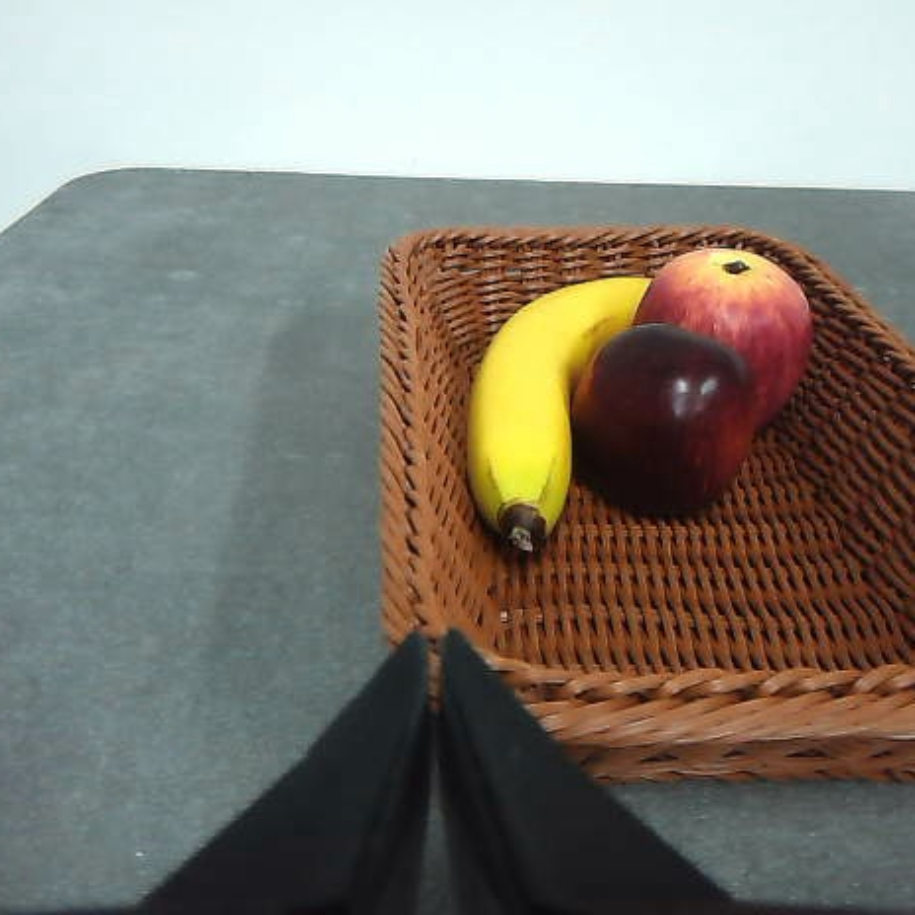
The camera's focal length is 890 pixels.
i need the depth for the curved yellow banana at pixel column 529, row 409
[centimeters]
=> 31
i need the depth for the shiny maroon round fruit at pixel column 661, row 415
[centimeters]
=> 30
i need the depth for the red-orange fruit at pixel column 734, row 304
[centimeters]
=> 34
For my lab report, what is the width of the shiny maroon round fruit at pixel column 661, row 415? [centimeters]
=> 6
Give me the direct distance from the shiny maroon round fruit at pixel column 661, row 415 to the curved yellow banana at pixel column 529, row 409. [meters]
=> 0.04
